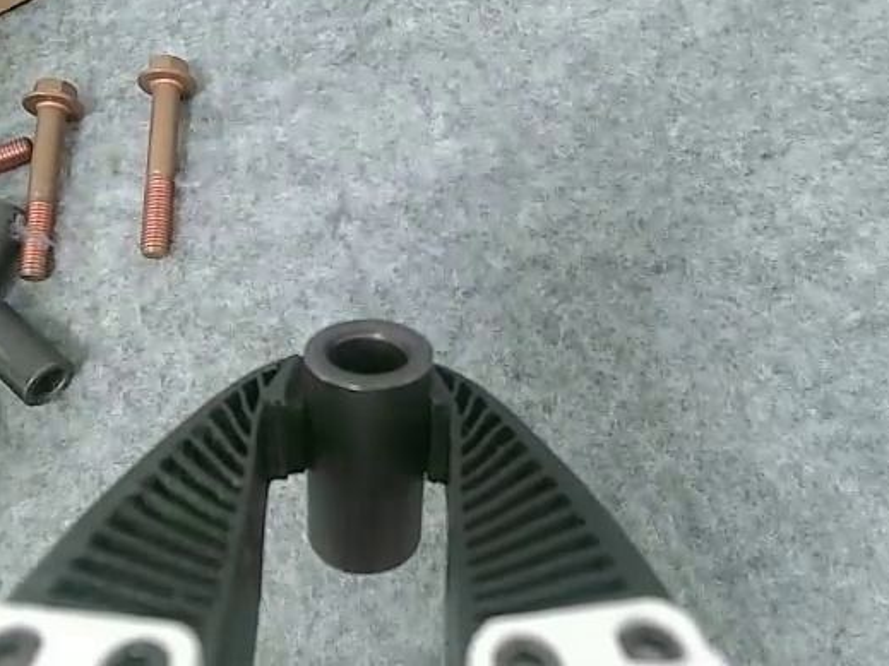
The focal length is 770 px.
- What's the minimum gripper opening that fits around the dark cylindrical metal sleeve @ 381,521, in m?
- Roughly 0.019 meters
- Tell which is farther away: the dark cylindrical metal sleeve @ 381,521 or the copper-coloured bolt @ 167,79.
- The copper-coloured bolt
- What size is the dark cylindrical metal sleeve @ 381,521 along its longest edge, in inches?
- Roughly 1.7 inches
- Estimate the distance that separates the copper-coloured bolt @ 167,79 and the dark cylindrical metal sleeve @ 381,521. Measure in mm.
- Roughly 206 millimeters
